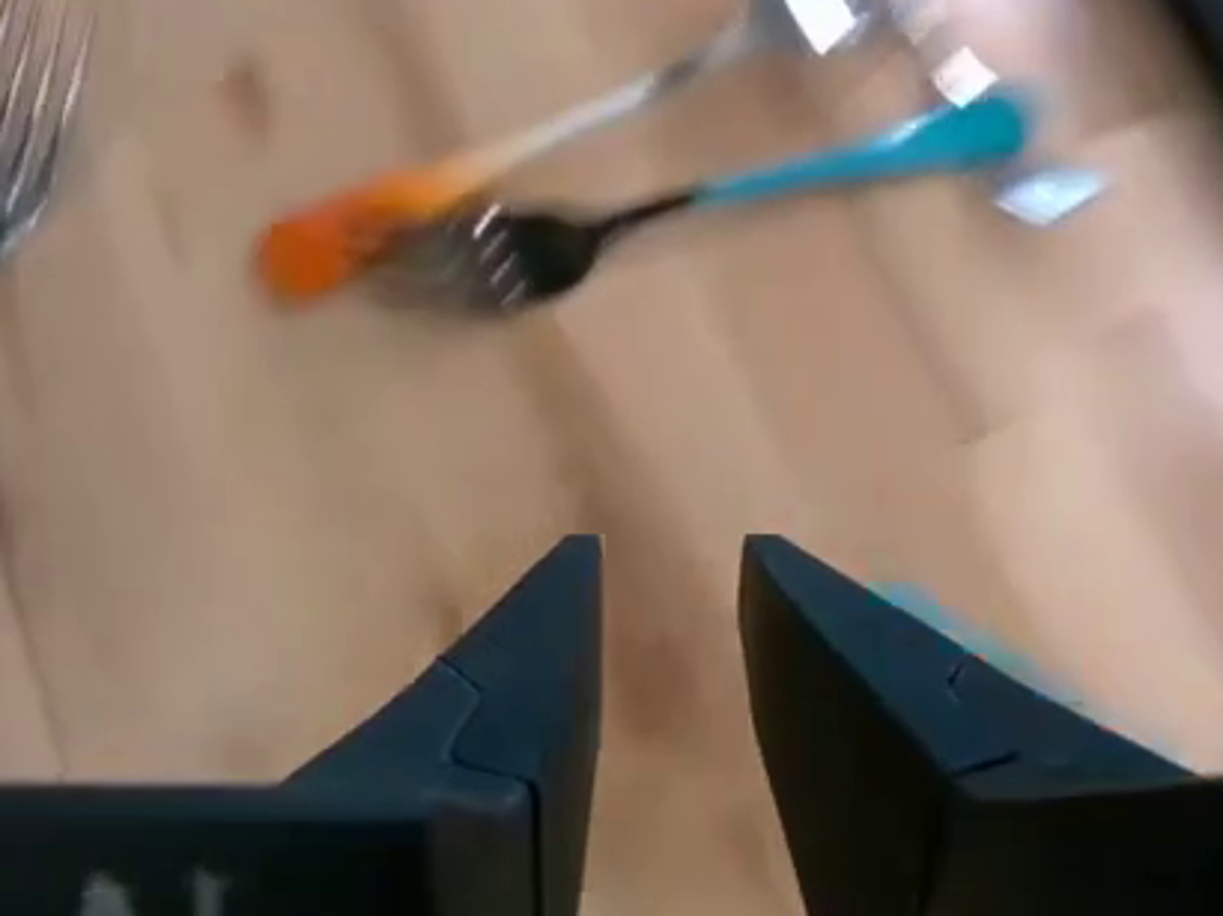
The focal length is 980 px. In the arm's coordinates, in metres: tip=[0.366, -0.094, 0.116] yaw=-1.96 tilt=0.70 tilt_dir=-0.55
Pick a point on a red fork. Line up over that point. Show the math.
Red fork: at (544, 144)
Where the gripper would land: (572, 668)
Error right in the picture ≈ -0.010 m
Error up in the picture ≈ 0.134 m
Picture right, in the arm's axes = (cos(yaw), sin(yaw)) = (cos(-1.96), sin(-1.96)) = (-0.379, -0.925)
Picture up, in the arm's axes = (-sin(yaw), cos(yaw)) = (0.925, -0.379)
Move = error right * picture right + error up * picture up = -0.010 * (-0.379, -0.925) + 0.134 * (0.925, -0.379) = (0.128, -0.042) m
Target = tip + move = (0.366, -0.094) + (0.128, -0.042) = (0.494, -0.136) m
Length of the move = sqrt(0.128^2 + (-0.042)^2) = 0.135 m
Already lined up (within 0.02 m)? 0.135 >= 0.02, so no
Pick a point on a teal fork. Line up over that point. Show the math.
Teal fork: at (827, 165)
Where the gripper would land: (572, 668)
Error right in the picture ≈ 0.067 m
Error up in the picture ≈ 0.134 m
Picture right, in the arm's axes = (cos(yaw), sin(yaw)) = (cos(-1.96), sin(-1.96)) = (-0.379, -0.925)
Picture up, in the arm's axes = (-sin(yaw), cos(yaw)) = (0.925, -0.379)
Move = error right * picture right + error up * picture up = 0.067 * (-0.379, -0.925) + 0.134 * (0.925, -0.379) = (0.099, -0.113) m
Target = tip + move = (0.366, -0.094) + (0.099, -0.113) = (0.465, -0.207) m
Length of the move = sqrt(0.099^2 + (-0.113)^2) = 0.150 m
Already lined up (within 0.02 m)? 0.150 >= 0.02, so no
